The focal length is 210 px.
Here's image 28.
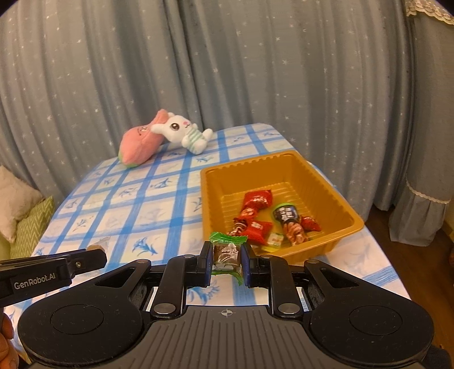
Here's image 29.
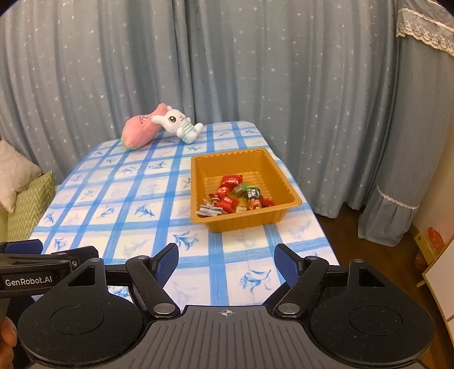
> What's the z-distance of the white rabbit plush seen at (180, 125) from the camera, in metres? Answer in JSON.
{"value_m": 0.756}
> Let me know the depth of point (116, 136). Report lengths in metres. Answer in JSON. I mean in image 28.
{"value_m": 0.878}
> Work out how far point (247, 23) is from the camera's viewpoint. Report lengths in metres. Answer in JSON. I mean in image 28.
{"value_m": 0.662}
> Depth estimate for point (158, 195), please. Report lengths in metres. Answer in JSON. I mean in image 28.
{"value_m": 0.517}
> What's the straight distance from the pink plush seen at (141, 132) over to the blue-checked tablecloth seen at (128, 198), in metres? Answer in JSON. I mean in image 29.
{"value_m": 0.332}
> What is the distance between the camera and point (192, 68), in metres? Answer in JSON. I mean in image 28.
{"value_m": 0.753}
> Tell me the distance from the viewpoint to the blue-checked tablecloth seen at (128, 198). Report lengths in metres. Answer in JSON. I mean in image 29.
{"value_m": 0.550}
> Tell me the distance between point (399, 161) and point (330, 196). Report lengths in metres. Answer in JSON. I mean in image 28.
{"value_m": 1.157}
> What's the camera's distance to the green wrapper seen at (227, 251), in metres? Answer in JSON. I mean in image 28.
{"value_m": 0.130}
